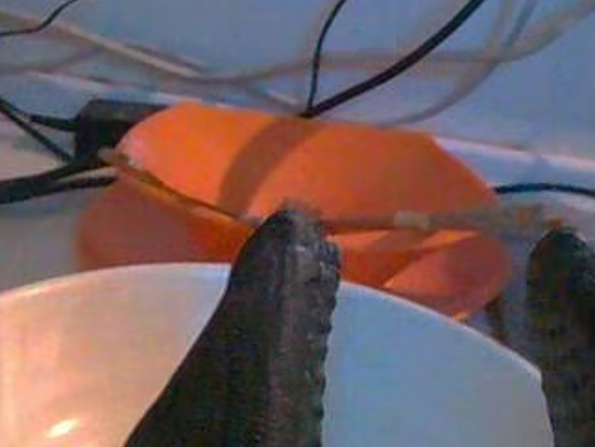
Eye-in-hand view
Operator: From the camera's point of view, is the spot at (571, 261) or the spot at (93, 320) farther away? Reply in plain English.
Robot: The spot at (93, 320) is deeper.
Operator: Looking at this photo, is the spot at (590, 246) farther from the camera than the spot at (102, 422)?
Robot: No.
Operator: What's the camera's distance to the spot at (261, 423)? Reply in plain English.
Robot: That's 0.065 m.
